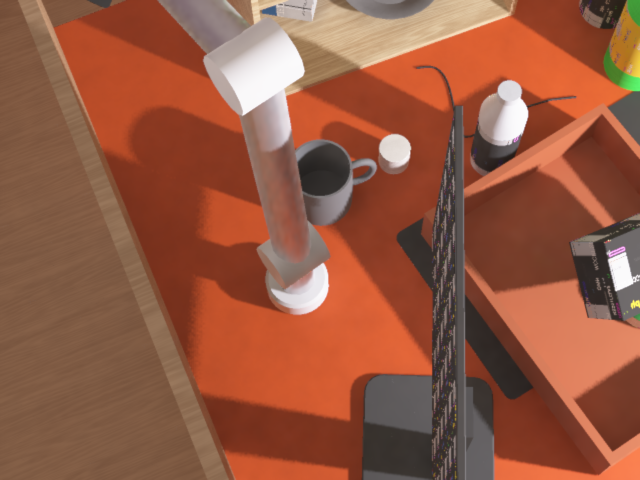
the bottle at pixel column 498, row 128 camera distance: 5 ft.
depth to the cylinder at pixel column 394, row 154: 5 ft.
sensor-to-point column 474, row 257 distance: 5 ft.
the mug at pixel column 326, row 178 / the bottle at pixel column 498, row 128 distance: 1 ft.
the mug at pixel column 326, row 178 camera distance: 5 ft.
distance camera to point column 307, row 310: 5 ft.
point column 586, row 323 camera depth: 5 ft.
